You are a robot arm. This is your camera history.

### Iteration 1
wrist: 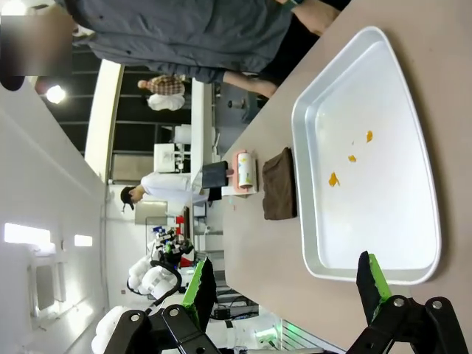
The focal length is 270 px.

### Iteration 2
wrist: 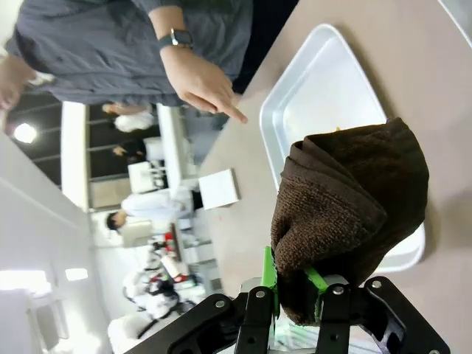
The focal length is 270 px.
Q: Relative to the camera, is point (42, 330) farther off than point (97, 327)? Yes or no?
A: no
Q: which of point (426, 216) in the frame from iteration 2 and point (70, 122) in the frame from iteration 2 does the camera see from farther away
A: The farther one is point (70, 122) in the frame from iteration 2.
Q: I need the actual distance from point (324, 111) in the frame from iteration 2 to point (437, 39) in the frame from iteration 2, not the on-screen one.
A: My estimate is 8.9 inches.
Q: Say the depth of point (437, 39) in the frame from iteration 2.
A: Point (437, 39) in the frame from iteration 2 sits about 7.6 inches away.
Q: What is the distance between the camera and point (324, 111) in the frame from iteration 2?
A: Roughly 16.0 inches.
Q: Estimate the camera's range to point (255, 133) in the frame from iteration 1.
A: About 32.9 inches from the camera.
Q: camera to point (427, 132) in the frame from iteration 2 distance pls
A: Its depth is about 9.5 inches.
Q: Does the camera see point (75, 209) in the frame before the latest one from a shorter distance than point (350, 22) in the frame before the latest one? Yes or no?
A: no
